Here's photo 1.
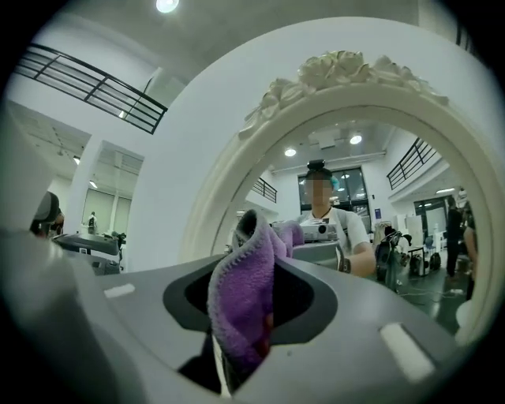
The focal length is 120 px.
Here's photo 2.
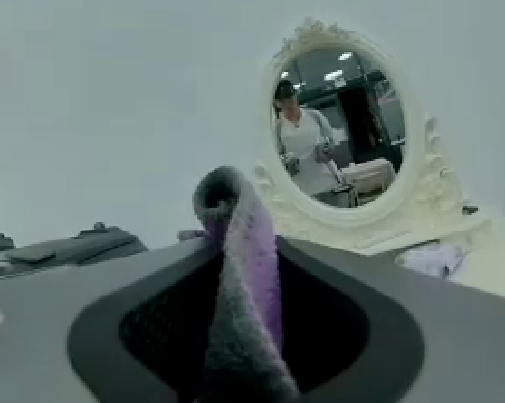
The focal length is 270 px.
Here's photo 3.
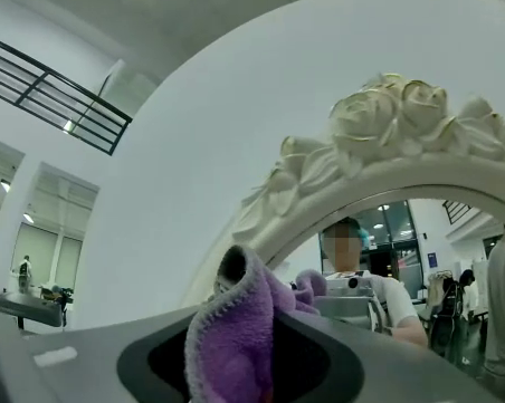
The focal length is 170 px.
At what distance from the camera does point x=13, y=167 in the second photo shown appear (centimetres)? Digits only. 139.6
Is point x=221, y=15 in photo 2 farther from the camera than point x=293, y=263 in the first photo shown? yes
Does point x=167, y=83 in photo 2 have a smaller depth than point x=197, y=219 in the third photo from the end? no
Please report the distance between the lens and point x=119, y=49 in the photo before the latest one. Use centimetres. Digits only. 103.0
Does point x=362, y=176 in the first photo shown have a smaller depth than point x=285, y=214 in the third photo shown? no
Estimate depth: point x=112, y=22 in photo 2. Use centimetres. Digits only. 101.7
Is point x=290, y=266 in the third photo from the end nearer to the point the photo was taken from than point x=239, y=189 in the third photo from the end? yes
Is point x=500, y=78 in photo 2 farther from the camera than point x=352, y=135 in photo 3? yes
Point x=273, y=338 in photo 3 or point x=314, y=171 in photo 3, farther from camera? point x=314, y=171 in photo 3
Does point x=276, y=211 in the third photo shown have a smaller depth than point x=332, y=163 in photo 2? yes
